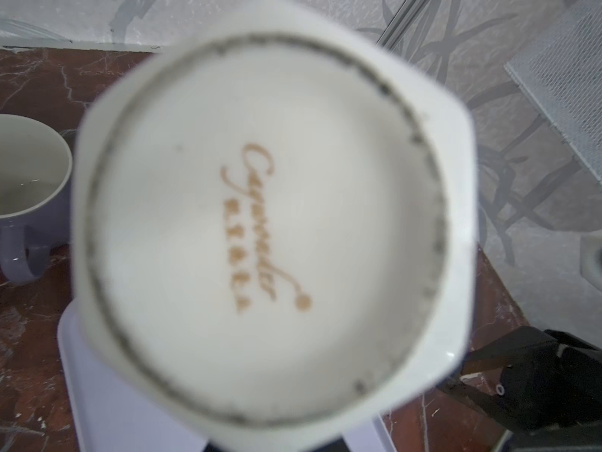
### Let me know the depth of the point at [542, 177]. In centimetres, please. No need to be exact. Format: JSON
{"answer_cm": 54}

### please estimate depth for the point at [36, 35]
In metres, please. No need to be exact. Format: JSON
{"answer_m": 0.32}

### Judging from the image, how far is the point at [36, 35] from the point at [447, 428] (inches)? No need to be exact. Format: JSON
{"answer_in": 30}

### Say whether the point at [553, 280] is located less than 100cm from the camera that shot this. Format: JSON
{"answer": true}

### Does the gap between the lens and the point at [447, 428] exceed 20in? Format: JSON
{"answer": false}

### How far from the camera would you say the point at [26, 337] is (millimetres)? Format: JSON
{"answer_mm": 204}

